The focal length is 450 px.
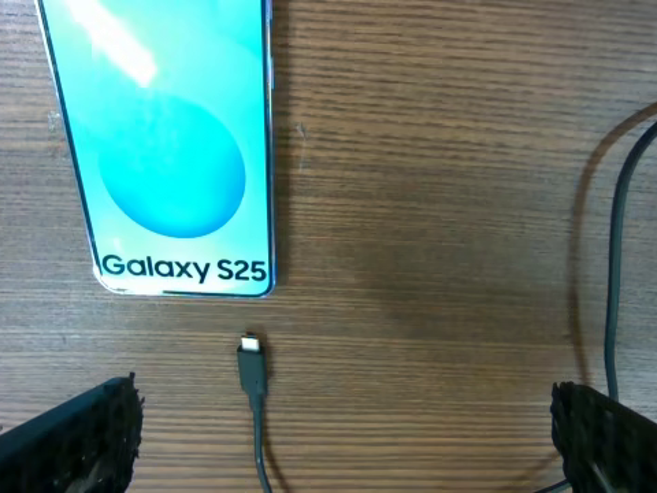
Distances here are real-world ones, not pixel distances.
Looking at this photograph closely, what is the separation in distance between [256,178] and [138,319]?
0.285 ft

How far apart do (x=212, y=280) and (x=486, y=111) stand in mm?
121

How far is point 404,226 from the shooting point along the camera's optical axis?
0.175m

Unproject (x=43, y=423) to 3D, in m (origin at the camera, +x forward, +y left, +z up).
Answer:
(0.072, 0.045, -0.028)

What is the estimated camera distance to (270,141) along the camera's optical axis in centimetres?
15.4

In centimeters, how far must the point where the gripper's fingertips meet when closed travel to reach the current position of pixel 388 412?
13.4

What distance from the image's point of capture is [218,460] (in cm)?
23.3

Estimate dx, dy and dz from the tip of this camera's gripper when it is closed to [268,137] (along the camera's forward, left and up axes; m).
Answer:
(0.058, 0.025, 0.071)

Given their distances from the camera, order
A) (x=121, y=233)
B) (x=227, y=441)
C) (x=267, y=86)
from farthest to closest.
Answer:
(x=227, y=441), (x=121, y=233), (x=267, y=86)

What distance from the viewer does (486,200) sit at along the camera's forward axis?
170mm

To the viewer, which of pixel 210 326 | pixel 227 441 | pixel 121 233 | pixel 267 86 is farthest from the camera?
pixel 227 441

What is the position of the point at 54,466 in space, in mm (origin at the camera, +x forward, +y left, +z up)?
(72, 43, -35)

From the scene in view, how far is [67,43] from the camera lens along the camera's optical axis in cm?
14.2

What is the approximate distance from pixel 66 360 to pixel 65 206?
0.076 metres

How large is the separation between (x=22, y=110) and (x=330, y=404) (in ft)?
0.568

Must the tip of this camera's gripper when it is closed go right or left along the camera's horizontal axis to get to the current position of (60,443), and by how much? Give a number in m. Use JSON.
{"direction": "left", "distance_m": 0.048}

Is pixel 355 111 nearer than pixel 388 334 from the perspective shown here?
Yes

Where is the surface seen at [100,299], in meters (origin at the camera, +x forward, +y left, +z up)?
(0.191, 0.095, -0.022)

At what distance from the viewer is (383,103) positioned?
0.155 metres

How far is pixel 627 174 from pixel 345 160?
108mm

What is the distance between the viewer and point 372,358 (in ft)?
0.666

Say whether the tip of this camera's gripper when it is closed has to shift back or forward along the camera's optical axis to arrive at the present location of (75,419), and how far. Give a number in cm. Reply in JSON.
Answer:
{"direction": "back", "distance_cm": 1.9}

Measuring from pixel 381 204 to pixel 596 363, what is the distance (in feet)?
0.437

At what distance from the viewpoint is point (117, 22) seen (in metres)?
0.139

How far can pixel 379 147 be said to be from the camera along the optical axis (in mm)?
161

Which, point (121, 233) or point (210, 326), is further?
point (210, 326)
